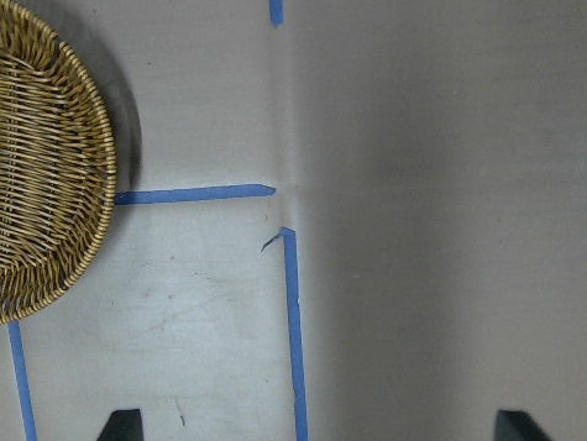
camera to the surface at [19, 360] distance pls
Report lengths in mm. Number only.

474

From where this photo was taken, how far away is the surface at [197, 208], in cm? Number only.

44.6

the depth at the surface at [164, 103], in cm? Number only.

43.3

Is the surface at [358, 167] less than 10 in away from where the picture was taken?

No.

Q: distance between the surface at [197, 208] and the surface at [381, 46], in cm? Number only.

18.1

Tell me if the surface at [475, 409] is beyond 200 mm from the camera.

Yes.

